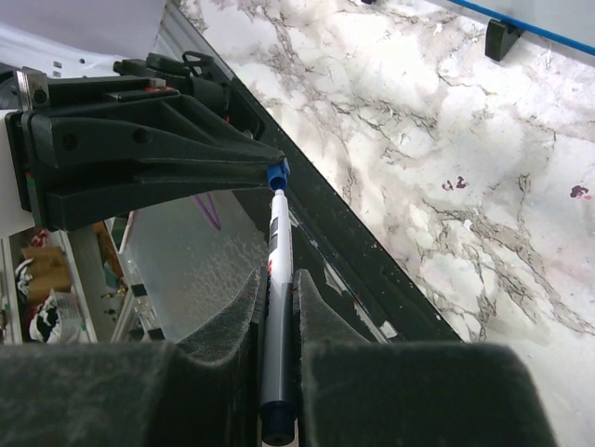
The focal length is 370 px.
When the spot at x=218, y=258 and the spot at x=162, y=63 are compared by camera distance, the farther is the spot at x=218, y=258.
From where the picture was taken, the spot at x=389, y=159 is about 14 in away.
The image puts the spot at x=181, y=160 at a depth of 8 in.
The spot at x=239, y=222 has a depth from the camera of 21 in.
The spot at x=211, y=227 has a depth from the camera of 23 in.
The spot at x=162, y=63 lies at a distance from the spot at x=181, y=160 of about 12 in.
